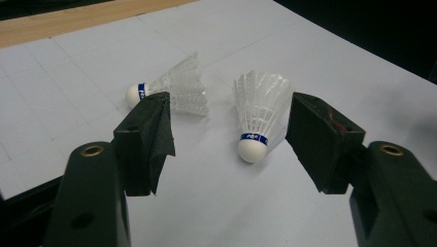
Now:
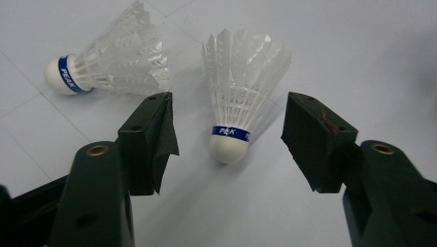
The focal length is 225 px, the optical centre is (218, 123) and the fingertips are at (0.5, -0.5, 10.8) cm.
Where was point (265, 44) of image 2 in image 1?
[278, 80]
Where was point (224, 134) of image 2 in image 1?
[251, 138]
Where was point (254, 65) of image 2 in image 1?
[271, 93]
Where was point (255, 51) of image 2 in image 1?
[272, 84]
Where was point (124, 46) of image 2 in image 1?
[188, 76]
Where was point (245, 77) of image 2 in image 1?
[265, 101]
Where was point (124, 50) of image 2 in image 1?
[187, 78]
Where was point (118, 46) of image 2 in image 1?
[184, 76]
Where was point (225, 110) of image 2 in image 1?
[250, 122]
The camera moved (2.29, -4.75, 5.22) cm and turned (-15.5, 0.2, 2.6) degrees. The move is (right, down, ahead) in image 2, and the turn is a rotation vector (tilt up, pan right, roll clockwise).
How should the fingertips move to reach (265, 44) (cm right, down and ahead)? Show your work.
In image 1: (278, 80)
Lens distortion: small
Corrected for the turn = (278, 80) rotated by (15.5, -0.2, -2.6) degrees = (279, 9)
Shift in y = 9 - 44 = -35 px
Pixels from centre = 9 - 123 = -114 px
Depth = (focal length · move down - pixels from centre · move ahead) / shift = (225 · (-4.75) - (-114) · 5.22) / (-35) = (-1068.75 - (-595.08)) / (-35) = -473.67 / (-35) = 13.5 cm
Right of the camera = (x - centre x) · depth / focal length = (265 - 218) · 13.5 / 225 = 2.8 cm
Down from the camera = (y - centre y) · depth / focal length = (44 - 123) · 13.5 / 225 = -4.7 cm
Offset = (right, down, depth) - fingertips = (2.8, -4.7, 13.5) - (0.5, -0.5, 10.8) = (2.3, -4.2, 2.7) cm
Between the fingers? no
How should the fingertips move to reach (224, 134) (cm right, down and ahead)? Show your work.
In image 1: (251, 138)
Lens distortion: small
Corrected for the turn = (251, 138) rotated by (15.5, -0.2, -2.6) degrees = (250, 75)
Shift in y = 75 - 134 = -59 px
Pixels from centre = 75 - 123 = -48 px
Depth = (focal length · move down - pixels from centre · move ahead) / shift = (225 · (-4.75) - (-48) · 5.22) / (-59) = (-1068.75 - (-250.56)) / (-59) = -818.19 / (-59) = 13.9 cm
Right of the camera = (x - centre x) · depth / focal length = (224 - 218) · 13.9 / 225 = 0.4 cm
Down from the camera = (y - centre y) · depth / focal length = (134 - 123) · 13.9 / 225 = 0.7 cm
Offset = (right, down, depth) - fingertips = (0.4, 0.7, 13.9) - (0.5, -0.5, 10.8) = (-0.1, 1.2, 3.1) cm
Between the fingers? no
